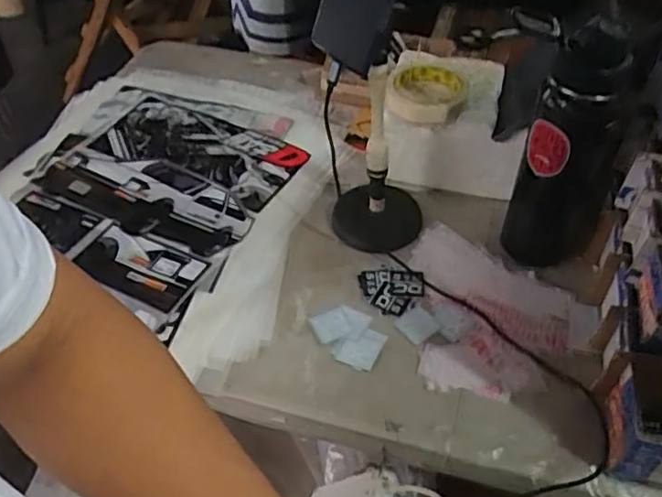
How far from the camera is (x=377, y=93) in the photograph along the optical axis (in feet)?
2.184

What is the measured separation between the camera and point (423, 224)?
76.9cm

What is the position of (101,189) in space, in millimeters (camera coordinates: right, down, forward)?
(-292, -76, 818)

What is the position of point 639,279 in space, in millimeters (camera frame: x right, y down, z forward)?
(283, 29, 574)

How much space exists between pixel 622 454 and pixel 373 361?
0.241 meters

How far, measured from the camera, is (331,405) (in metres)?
0.608

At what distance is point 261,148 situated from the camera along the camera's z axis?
87.9 centimetres

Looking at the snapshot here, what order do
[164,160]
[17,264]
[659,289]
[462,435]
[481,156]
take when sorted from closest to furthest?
[17,264] < [659,289] < [462,435] < [481,156] < [164,160]

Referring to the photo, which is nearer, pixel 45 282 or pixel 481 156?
pixel 45 282

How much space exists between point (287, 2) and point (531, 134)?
1042mm

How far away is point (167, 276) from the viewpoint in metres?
0.715

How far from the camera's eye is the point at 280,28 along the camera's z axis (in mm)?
1584

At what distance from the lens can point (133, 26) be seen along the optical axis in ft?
7.534

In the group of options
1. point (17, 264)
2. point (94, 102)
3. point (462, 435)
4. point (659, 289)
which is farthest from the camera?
point (94, 102)

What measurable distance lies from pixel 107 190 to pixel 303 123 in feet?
0.930

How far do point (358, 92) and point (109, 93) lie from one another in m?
0.374

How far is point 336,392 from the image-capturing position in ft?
2.034

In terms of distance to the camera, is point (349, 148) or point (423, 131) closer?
point (423, 131)

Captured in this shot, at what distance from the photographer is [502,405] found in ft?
1.989

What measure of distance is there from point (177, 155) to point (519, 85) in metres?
0.450

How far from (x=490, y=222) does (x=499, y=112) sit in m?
0.131

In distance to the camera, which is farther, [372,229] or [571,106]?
[372,229]

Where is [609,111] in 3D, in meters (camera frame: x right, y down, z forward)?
(0.261, -0.129, 0.588)
